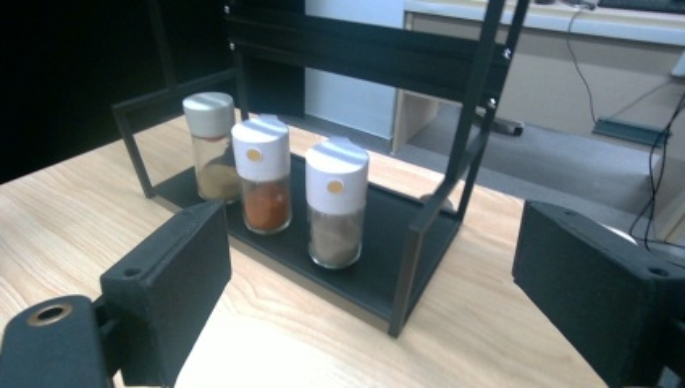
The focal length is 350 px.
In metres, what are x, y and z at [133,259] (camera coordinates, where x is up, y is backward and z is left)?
(-0.013, -0.067, 0.040)

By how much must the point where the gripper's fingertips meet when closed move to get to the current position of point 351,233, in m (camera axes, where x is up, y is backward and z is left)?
(-0.034, -0.248, -0.001)

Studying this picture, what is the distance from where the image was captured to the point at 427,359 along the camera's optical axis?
32.1cm

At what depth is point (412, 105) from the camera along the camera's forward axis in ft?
6.493

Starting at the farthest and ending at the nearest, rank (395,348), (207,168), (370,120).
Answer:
(370,120) → (207,168) → (395,348)

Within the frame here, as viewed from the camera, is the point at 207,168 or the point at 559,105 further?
the point at 559,105

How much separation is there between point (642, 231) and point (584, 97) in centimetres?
64.0

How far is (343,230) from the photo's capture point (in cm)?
35.4

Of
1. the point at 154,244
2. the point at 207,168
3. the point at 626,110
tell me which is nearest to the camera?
the point at 154,244

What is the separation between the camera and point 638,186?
1755mm

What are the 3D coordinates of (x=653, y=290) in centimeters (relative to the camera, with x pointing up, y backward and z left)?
(-1.7, -6.1, -5.4)

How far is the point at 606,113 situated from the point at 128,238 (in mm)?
1550

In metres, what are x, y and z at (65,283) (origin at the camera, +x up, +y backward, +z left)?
(-0.100, -0.391, 0.310)

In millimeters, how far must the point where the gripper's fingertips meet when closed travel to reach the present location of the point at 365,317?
270

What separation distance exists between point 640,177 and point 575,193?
477 millimetres

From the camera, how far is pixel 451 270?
0.412 metres

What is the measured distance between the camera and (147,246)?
0.072 metres

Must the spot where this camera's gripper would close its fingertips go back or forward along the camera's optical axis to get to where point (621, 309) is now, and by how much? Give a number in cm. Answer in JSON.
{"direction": "back", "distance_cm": 4.6}

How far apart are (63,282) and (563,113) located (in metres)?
1.595

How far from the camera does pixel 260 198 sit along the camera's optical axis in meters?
0.412

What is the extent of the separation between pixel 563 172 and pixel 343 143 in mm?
1895

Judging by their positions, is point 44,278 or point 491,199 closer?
point 44,278

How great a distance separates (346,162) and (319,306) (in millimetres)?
161

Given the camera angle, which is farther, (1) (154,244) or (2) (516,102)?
(2) (516,102)

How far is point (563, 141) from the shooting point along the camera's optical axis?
216.4cm

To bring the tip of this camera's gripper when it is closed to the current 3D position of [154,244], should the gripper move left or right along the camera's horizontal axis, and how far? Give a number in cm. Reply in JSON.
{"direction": "left", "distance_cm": 4.8}

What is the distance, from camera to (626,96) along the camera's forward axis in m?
1.231
